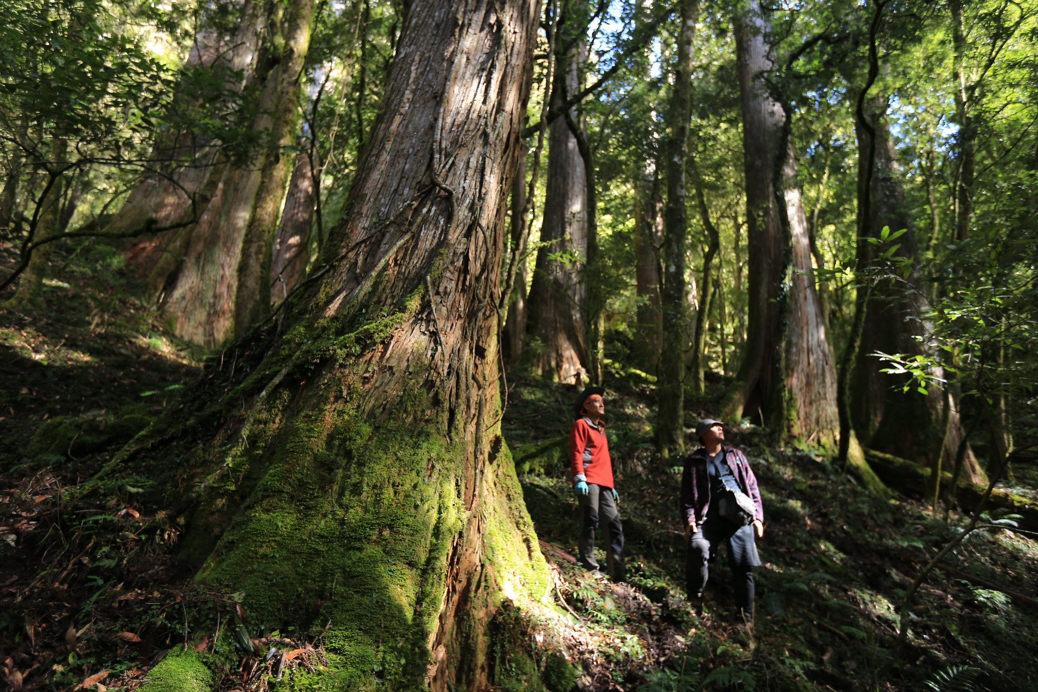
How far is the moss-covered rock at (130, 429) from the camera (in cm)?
432.0
